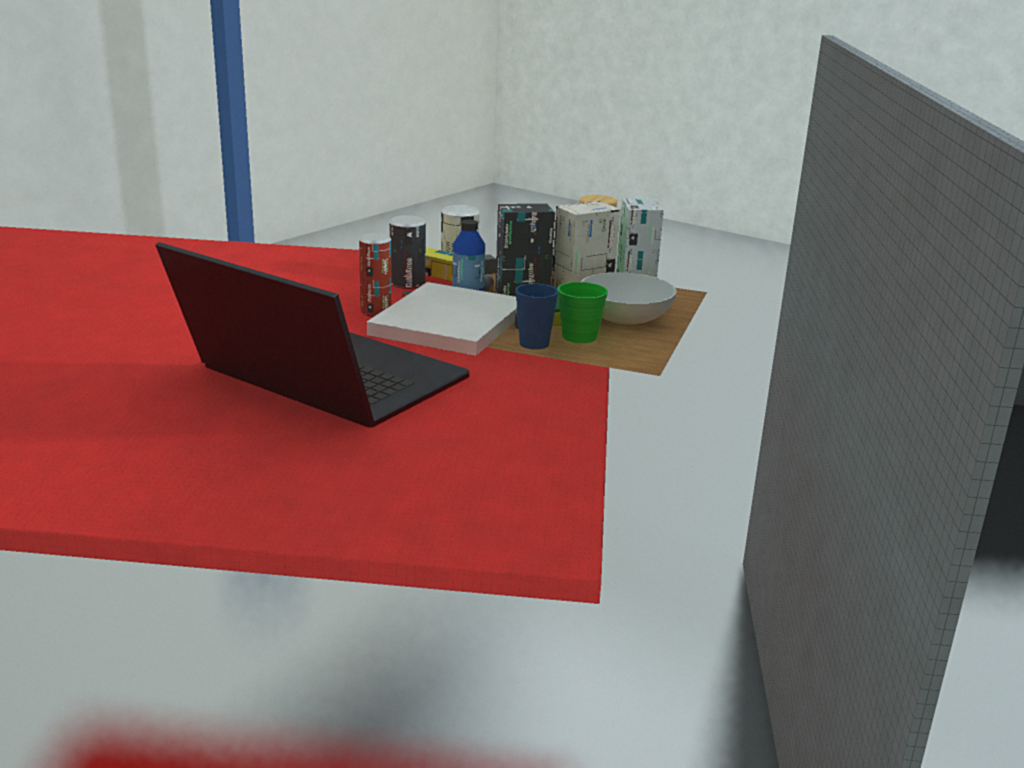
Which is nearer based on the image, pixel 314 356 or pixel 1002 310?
pixel 1002 310

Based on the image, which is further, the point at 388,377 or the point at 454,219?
the point at 454,219

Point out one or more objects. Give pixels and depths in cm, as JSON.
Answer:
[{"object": "box", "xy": [446, 318], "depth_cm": 171.9}]

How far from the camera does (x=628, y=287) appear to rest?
1.882 meters

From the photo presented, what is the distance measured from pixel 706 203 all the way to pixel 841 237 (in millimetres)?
3386

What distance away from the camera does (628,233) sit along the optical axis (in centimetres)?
186.7

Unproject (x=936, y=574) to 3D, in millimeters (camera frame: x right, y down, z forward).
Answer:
(434, 195, 1076)

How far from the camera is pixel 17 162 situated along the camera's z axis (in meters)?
3.463

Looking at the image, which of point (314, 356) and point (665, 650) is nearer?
point (314, 356)

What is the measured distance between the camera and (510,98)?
539.2 cm

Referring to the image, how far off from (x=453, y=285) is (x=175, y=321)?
484mm

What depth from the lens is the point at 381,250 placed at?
173.5 cm

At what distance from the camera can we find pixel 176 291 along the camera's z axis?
1.477 m

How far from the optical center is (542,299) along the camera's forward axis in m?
1.632

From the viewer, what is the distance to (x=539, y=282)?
74.46 inches

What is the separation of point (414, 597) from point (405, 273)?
70.7cm

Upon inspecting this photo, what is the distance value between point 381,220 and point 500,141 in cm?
99.5

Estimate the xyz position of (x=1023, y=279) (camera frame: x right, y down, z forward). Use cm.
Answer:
(44.5, -9.1, 91.5)
